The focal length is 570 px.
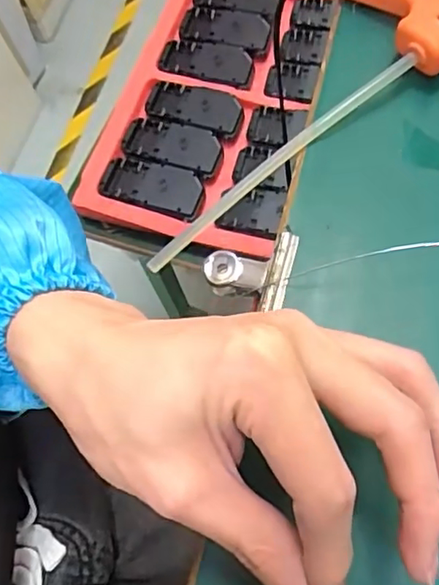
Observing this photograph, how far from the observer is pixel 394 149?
310 millimetres

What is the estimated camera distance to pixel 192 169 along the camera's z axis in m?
0.651

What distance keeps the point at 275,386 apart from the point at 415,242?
5.28 inches

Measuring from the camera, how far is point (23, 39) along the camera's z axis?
4.224 feet

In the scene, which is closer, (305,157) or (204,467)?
(204,467)

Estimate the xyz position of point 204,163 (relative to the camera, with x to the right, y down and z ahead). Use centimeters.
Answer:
(-1.4, -14.4, 65.3)

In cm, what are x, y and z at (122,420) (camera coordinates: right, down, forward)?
(-3.0, 4.1, 19.0)

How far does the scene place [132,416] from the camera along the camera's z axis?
0.614 feet

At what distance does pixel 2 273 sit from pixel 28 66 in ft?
3.894

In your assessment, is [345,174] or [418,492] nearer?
[418,492]

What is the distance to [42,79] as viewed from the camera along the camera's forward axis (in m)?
1.364

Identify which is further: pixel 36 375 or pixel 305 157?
pixel 305 157

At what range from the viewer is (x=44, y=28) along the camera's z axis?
54.51 inches

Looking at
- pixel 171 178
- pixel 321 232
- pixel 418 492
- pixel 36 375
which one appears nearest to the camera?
pixel 418 492

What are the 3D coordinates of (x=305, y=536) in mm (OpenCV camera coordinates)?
(26, 73, 170)

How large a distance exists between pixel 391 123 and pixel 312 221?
7.7 cm

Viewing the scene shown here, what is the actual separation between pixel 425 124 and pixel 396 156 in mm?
29

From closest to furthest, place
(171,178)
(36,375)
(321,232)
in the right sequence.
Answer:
1. (36,375)
2. (321,232)
3. (171,178)

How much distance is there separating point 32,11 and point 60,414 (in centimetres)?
134.7

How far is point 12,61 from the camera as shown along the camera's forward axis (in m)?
1.212

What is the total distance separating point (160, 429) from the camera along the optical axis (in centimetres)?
18.3

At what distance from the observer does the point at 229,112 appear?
2.246 feet

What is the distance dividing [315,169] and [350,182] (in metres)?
0.021
